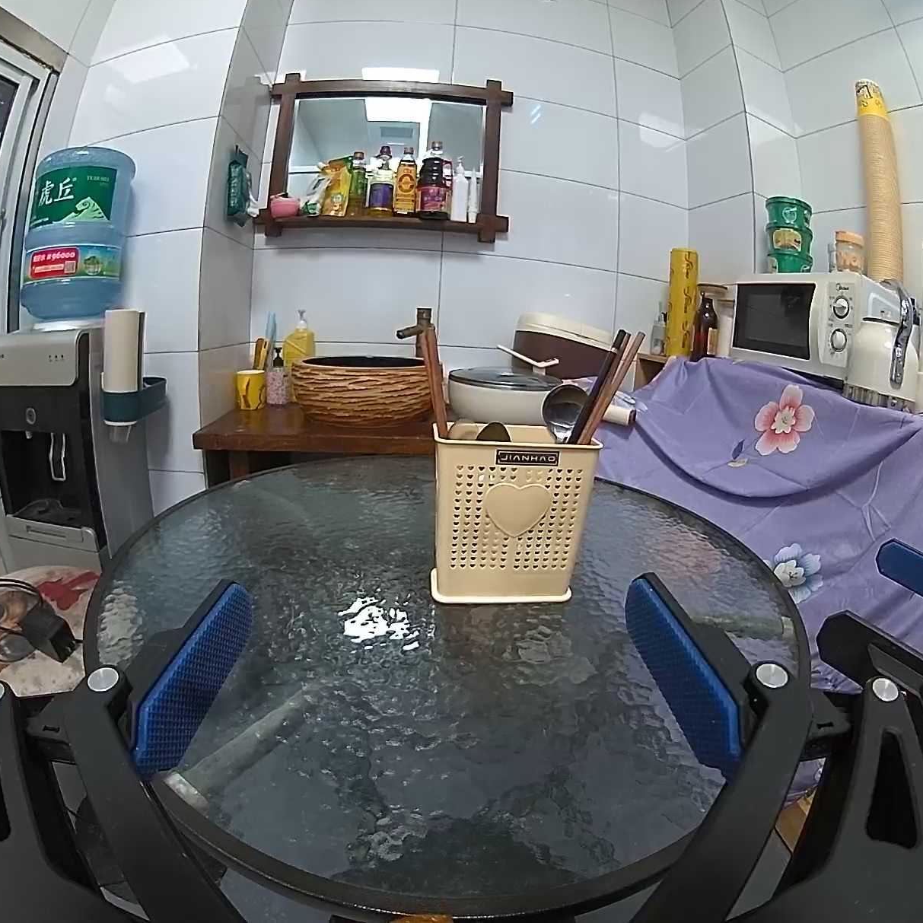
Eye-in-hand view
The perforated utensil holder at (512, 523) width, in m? 0.133
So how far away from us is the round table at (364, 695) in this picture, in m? 0.297
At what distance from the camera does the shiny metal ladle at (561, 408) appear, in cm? 42.9
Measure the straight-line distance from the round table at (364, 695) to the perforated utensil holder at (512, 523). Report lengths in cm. 18.9
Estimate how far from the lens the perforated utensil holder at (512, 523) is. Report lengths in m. 0.395
